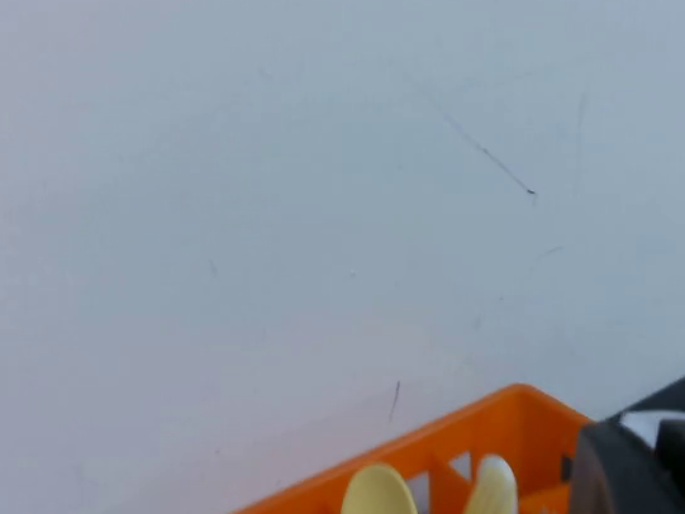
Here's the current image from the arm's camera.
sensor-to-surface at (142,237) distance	34.8cm
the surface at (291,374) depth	41.6cm
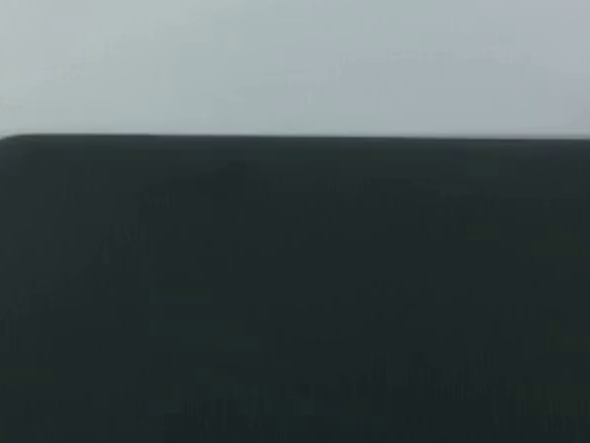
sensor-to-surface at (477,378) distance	47.9cm
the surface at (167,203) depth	58.6cm
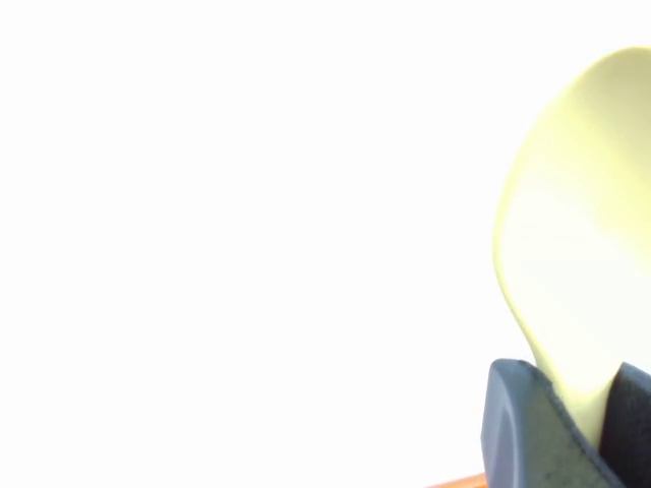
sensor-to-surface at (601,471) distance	7.6cm
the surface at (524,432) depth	8.5cm
